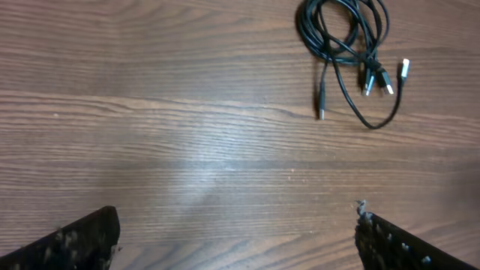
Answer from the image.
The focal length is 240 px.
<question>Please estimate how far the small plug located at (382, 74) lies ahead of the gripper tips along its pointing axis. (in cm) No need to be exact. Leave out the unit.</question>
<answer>28</answer>
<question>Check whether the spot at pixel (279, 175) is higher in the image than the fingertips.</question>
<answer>yes</answer>
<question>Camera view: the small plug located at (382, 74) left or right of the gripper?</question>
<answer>right</answer>
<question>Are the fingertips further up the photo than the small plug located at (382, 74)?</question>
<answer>no</answer>
